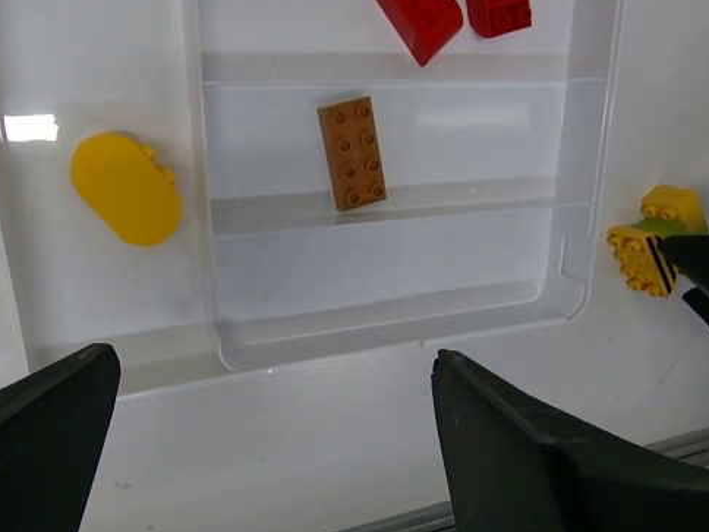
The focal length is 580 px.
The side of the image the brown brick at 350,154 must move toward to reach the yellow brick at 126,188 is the left.
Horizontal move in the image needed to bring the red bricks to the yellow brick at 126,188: left.
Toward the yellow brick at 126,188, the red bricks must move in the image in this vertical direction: down.
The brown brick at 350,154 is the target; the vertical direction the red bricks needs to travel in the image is down.
